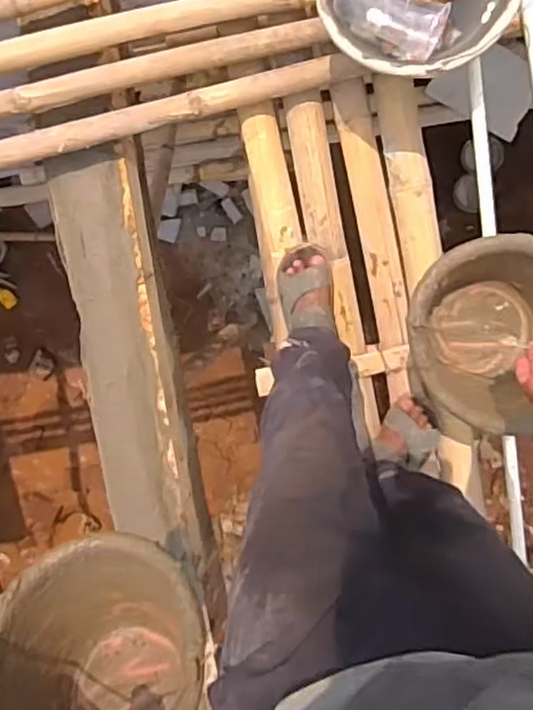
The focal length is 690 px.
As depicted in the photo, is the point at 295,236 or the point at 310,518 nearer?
the point at 310,518

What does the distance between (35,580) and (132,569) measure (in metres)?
0.115

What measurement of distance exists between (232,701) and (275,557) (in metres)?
0.134

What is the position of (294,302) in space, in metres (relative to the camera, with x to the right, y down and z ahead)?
(0.051, -0.100, 1.265)

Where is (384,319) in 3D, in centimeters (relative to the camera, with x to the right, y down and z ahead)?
(22.7, -7.2, 134.9)

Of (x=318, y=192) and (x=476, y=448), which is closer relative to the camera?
(x=318, y=192)

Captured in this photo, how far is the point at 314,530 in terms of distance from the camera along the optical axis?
71.1 centimetres

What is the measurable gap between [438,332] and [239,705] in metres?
0.645

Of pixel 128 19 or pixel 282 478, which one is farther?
pixel 128 19

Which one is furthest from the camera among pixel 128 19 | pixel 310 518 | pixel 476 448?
pixel 476 448

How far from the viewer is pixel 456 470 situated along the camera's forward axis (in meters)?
1.399

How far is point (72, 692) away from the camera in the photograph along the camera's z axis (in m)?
0.936

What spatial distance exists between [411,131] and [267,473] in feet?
2.350

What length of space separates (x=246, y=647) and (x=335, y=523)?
136 millimetres

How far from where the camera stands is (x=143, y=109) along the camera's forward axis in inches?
47.31

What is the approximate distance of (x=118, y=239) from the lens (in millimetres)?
1326

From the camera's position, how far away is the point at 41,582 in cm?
87.2

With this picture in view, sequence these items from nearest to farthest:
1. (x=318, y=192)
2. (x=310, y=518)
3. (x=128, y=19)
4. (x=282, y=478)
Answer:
(x=310, y=518) < (x=282, y=478) < (x=128, y=19) < (x=318, y=192)

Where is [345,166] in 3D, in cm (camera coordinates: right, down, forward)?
(15.3, -36.4, 129.6)

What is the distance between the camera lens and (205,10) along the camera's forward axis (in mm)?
1133

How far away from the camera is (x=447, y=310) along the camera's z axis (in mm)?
1079

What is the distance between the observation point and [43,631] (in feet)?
2.964

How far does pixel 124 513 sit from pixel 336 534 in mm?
838
